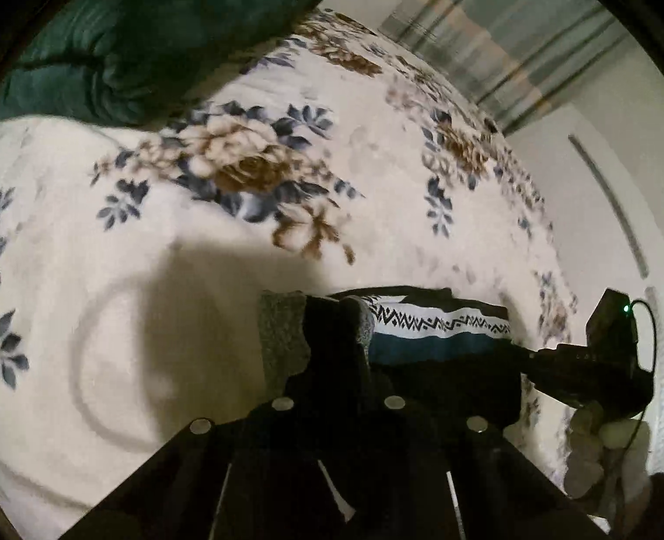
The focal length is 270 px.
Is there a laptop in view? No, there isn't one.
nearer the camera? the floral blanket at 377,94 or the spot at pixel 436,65 The floral blanket at 377,94.
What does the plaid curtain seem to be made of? Woven fabric
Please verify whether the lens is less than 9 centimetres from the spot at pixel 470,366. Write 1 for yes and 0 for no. 0
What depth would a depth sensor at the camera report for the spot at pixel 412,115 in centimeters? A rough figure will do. 35 centimetres.
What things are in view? A floral bedspread, a dark green cushion, folded dark and patterned fabric, a plaid curtain, a black gripper and a black device with a cable and a green light.
